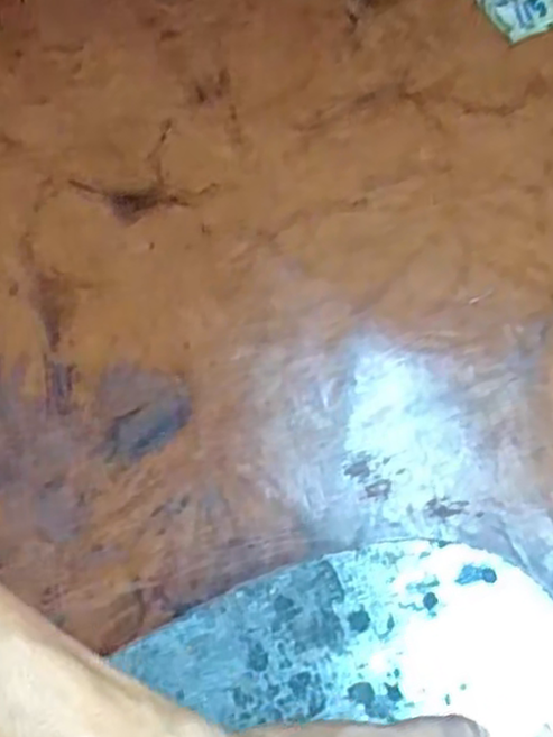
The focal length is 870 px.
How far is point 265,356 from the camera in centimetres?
47.3

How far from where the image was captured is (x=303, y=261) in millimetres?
498

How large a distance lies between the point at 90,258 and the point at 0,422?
11.0 centimetres

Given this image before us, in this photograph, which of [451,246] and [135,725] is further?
[451,246]

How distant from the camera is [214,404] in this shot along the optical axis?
462 mm

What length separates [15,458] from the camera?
450mm

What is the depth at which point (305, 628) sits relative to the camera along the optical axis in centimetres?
41.3

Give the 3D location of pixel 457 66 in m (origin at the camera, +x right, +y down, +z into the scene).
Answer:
(0.112, -0.186, 0.553)

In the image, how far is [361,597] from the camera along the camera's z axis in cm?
41.8

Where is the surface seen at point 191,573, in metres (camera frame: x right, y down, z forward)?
(-0.042, 0.101, 0.424)

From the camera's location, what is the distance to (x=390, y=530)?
0.433m

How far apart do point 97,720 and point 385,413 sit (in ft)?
0.776

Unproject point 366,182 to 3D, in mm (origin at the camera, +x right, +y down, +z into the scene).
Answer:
(53, -109, 520)

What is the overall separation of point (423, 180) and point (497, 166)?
44 millimetres

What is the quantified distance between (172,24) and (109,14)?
4.2 cm

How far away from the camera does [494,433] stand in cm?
44.9

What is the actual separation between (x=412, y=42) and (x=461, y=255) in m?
0.158

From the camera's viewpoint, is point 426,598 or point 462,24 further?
point 462,24

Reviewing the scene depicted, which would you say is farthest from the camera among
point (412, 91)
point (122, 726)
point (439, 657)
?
point (412, 91)

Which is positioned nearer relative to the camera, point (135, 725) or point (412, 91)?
point (135, 725)

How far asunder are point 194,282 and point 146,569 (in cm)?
16.3

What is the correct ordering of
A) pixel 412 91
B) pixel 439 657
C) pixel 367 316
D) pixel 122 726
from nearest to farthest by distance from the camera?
pixel 122 726, pixel 439 657, pixel 367 316, pixel 412 91

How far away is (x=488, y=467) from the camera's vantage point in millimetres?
441
